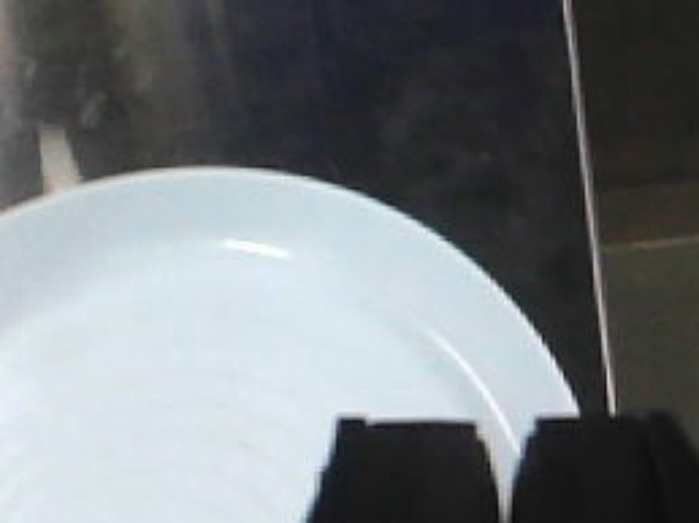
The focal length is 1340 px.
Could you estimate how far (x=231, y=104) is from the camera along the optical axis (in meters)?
0.342

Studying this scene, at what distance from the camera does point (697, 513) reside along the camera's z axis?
0.324 ft

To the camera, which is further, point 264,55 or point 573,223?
point 264,55

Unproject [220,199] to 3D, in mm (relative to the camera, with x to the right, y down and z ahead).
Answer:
(-29, -14, 308)

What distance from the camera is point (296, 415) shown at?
0.294m

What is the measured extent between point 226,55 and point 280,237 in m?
0.067

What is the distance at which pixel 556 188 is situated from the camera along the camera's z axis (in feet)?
1.010

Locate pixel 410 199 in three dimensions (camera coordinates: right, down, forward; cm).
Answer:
(1.4, -1.5, 31.6)

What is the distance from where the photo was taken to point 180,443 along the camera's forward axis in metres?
0.297

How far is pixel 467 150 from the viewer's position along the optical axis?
1.047 feet

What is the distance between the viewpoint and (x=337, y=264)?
0.303m

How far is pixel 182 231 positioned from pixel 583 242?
91 millimetres

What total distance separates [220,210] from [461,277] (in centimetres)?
6.0

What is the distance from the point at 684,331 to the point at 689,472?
111.1 centimetres

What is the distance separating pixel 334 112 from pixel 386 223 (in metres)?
0.051

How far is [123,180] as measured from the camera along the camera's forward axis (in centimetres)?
31.0

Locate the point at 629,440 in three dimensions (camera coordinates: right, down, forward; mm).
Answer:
(23, 15, 110)

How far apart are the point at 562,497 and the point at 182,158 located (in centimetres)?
24.4

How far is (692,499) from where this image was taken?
0.101 meters
